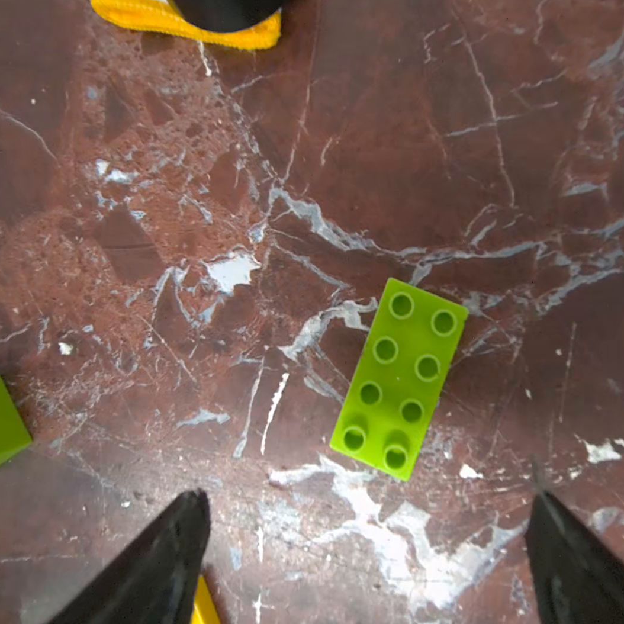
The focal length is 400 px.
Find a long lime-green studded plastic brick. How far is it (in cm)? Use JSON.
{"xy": [417, 328], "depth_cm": 14.8}
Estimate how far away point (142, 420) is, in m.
0.165
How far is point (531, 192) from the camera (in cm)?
15.6
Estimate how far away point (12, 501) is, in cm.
16.9
